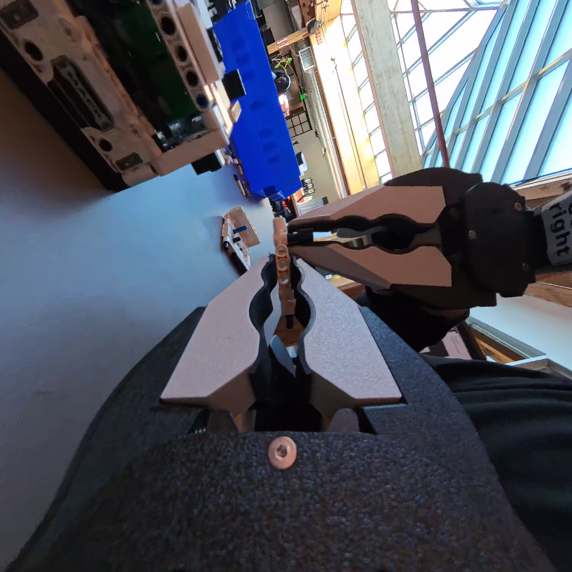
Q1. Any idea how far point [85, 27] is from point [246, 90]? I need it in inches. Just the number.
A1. 16.2

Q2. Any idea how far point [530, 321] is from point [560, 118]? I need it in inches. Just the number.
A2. 128.0

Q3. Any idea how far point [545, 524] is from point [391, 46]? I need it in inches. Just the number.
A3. 259.9

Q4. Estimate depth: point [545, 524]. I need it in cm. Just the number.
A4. 16.0

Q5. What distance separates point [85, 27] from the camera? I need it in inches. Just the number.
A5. 3.6

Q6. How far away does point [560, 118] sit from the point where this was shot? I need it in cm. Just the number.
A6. 346.1

